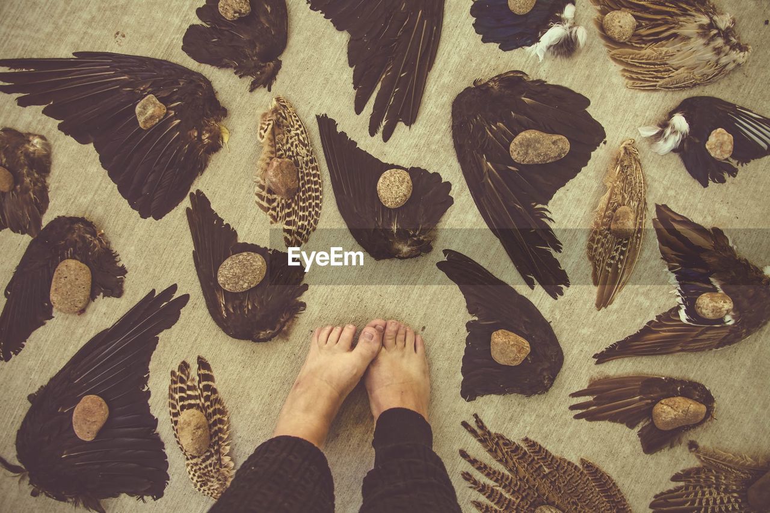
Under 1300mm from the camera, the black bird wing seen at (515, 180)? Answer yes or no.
yes
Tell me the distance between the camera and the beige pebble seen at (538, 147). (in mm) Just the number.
970
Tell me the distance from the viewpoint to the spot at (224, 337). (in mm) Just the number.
1003
